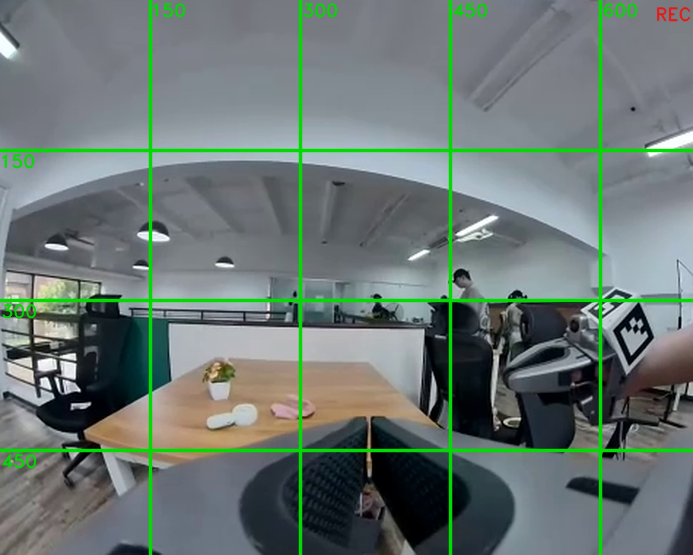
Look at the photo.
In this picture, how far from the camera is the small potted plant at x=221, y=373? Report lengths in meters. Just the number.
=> 0.69
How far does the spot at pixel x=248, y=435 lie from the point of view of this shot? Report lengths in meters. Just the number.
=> 0.47
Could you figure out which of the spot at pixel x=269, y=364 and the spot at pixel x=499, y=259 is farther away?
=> spot at pixel x=499, y=259
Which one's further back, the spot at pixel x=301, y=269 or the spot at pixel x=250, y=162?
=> spot at pixel x=301, y=269
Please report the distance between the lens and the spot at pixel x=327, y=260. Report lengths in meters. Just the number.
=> 5.50
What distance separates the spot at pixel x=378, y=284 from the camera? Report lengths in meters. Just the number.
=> 5.46
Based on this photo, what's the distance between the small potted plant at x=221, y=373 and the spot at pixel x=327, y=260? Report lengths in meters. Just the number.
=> 4.87
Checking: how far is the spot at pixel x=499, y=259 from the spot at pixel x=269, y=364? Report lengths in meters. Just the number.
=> 5.23
